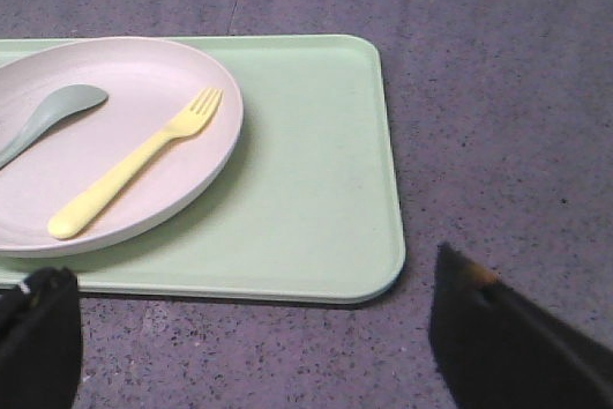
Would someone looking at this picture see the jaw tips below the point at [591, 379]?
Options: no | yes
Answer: no
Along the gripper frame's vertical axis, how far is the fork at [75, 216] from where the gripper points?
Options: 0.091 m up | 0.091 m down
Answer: 0.091 m down
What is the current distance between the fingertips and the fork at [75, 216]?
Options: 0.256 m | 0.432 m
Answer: 0.256 m
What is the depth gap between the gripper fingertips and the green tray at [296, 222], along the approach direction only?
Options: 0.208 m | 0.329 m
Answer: 0.208 m
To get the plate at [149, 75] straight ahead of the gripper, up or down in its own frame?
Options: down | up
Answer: down
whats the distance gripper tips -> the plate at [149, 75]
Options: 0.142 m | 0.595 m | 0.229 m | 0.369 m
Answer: 0.369 m
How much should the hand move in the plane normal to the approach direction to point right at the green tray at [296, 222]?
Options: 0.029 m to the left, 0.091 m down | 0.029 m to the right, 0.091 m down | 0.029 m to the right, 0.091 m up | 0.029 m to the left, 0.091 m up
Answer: 0.029 m to the right, 0.091 m down
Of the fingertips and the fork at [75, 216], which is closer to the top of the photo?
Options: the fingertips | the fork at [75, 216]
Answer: the fork at [75, 216]
